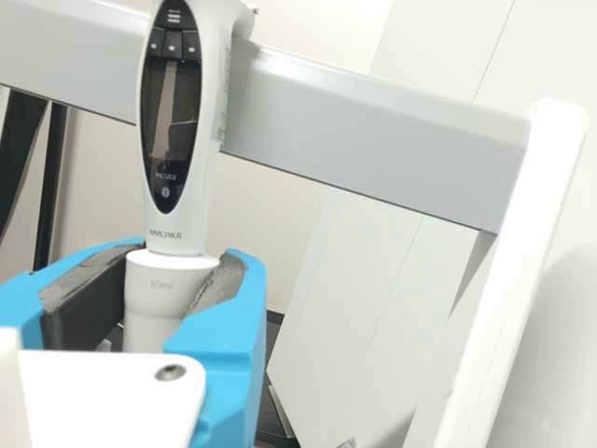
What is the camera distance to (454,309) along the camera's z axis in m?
0.198

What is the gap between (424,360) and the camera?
0.962 ft

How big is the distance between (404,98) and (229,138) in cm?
7.9

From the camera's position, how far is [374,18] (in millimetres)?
912

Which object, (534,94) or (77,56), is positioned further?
(534,94)

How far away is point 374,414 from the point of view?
0.332 m

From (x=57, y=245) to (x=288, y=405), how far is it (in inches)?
42.42

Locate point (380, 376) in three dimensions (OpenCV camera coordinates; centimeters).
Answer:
(6.4, 12.5, 33.4)

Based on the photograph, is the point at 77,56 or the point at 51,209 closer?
the point at 77,56

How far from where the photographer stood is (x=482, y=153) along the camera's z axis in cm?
17.6

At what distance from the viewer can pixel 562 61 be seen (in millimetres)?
241

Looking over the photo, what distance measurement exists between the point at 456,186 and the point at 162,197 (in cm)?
12.3

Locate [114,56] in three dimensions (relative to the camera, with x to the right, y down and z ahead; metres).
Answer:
(-0.086, -0.077, 0.188)

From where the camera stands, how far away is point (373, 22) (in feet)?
2.997

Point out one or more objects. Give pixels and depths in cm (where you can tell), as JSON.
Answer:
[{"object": "crossbar", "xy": [373, 135], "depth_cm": 17.8}, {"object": "pipette", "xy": [216, 98]}]

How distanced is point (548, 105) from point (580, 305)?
0.358 feet

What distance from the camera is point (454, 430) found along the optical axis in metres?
0.173

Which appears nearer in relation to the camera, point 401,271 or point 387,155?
point 387,155
